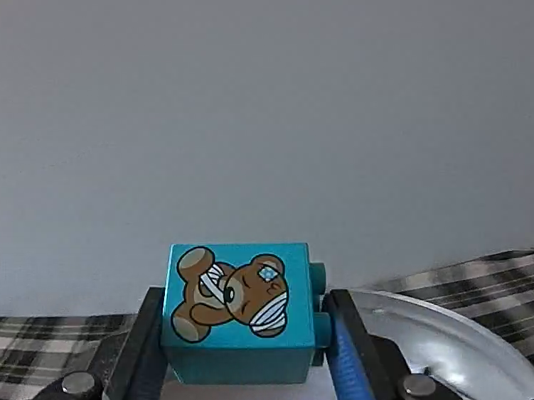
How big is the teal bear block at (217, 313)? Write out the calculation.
Physical span ≈ 3.7 cm
Edges: (162, 314), (315, 313)
Apparent span = √((315 - 162)² + (314 - 313)²) = 153 px
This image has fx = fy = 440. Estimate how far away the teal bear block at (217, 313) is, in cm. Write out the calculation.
Depth = focal length · physical span / apparent span = 440 · 3.7 / 153 = 10.6 cm
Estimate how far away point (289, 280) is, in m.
0.106
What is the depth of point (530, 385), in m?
0.172
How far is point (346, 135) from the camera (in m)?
0.384
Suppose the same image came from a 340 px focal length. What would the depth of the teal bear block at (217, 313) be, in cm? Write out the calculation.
Depth = focal length · physical span / apparent span = 340 · 3.7 / 153 = 8.2 cm
